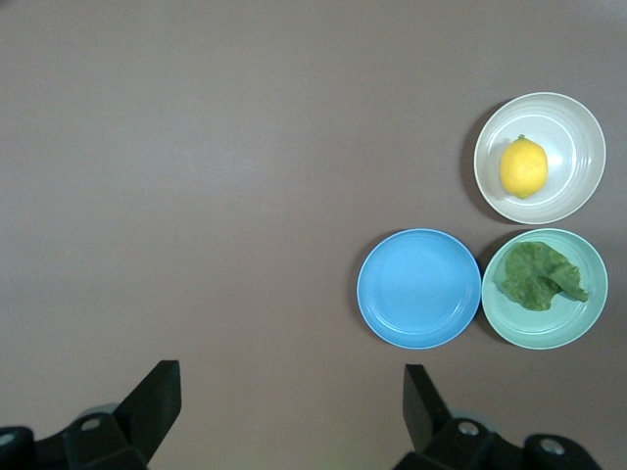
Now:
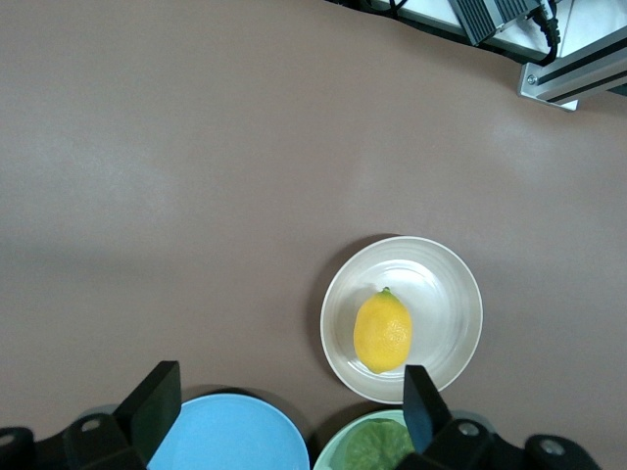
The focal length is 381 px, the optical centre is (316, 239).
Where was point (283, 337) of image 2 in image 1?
[446, 188]
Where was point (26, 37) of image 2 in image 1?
[250, 13]
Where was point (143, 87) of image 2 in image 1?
[324, 27]
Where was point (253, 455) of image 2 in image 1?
[436, 275]
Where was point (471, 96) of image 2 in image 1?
out of view
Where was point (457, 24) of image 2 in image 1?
out of view
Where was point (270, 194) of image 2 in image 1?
[422, 84]
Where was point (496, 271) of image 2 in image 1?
[614, 111]
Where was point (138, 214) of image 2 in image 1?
[334, 116]
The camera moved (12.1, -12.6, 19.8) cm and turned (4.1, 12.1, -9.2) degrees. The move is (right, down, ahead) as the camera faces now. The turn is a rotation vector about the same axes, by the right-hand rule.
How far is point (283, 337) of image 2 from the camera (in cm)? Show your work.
Same point in image 1: (446, 188)
Lens distortion: small
With the camera's turn undone = (446, 188) rotated by (-4.1, -12.1, 9.2) degrees = (365, 231)
Parallax in y = 231 - 337 = -106 px
Pixels from centre = 231 - 239 = -8 px
Depth = (focal length × move down - pixels from centre × move ahead) / parallax = (381 × (-12.6) - (-8) × 19.8) / (-106) = (-4800.6 - (-158.4)) / (-106) = -4642.2 / (-106) = 43.8 cm
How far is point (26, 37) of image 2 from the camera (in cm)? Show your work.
Same point in image 1: (250, 13)
Lens distortion: small
With the camera's turn undone = (250, 13) rotated by (-4.1, -12.1, 9.2) degrees = (204, 24)
Parallax in x = 204 - 26 = 178 px
Pixels from centre = 204 - 316 = -112 px
Depth = (focal length × move right - pixels from centre × move ahead) / parallax = (381 × 12.1 - (-112) × 19.8) / 178 = (4610.1 - (-2217.6)) / 178 = 6827.7 / 178 = 38.4 cm
